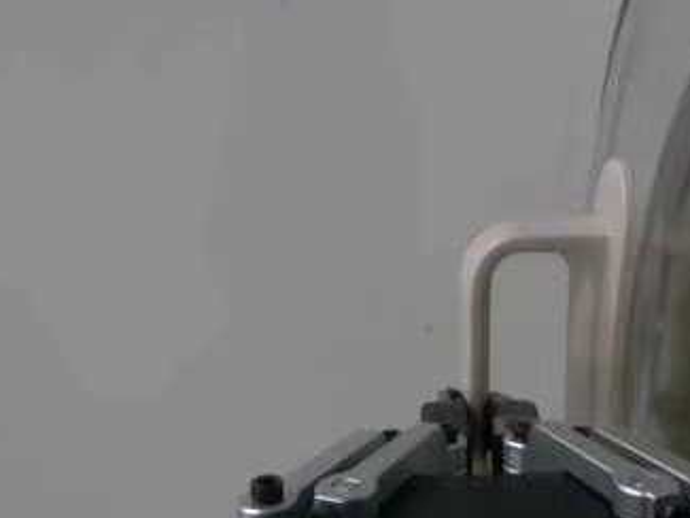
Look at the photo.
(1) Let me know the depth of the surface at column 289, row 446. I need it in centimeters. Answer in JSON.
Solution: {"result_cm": 55.2}
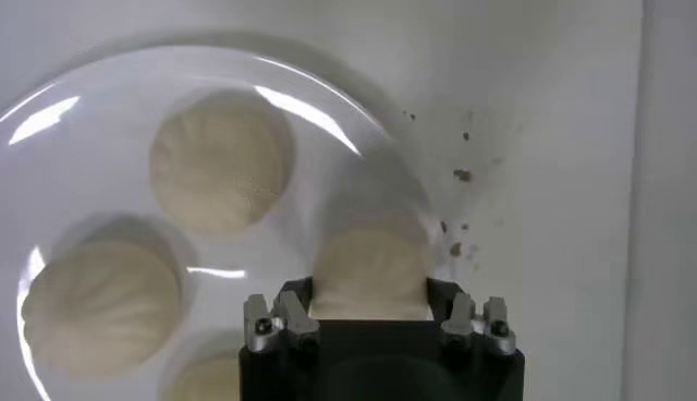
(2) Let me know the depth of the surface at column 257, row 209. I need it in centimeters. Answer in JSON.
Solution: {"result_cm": 24.4}
